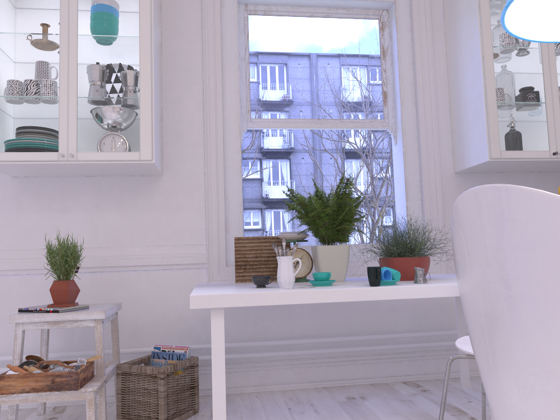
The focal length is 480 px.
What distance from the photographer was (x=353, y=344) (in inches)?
113

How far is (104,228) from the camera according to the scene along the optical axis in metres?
2.74

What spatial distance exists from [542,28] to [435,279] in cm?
113

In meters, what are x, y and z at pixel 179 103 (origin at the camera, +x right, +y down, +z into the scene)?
(-0.59, -0.63, 2.86)

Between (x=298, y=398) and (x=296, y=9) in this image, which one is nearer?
(x=298, y=398)

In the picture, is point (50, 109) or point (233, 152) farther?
point (233, 152)

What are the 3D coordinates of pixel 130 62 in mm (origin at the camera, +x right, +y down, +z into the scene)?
(-755, -747, 2449)

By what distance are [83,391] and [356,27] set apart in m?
2.66

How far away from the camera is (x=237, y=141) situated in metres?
2.93

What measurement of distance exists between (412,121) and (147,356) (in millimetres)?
2096

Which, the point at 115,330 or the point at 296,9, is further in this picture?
the point at 296,9

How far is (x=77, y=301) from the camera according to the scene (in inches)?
106

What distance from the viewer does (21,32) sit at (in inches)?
94.1

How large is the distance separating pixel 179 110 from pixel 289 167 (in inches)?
140

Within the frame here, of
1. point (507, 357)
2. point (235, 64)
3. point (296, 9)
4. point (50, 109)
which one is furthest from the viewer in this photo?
point (296, 9)

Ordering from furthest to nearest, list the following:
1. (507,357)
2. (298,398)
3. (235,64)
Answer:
(235,64) > (298,398) > (507,357)

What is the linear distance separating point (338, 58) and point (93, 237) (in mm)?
1891

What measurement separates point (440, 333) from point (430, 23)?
1.95 metres

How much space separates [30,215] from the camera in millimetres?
2691

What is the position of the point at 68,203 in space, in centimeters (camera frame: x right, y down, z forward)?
(-119, -4, 273)

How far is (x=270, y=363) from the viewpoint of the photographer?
110 inches

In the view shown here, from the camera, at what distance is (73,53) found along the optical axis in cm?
241

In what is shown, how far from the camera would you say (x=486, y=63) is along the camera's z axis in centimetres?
272
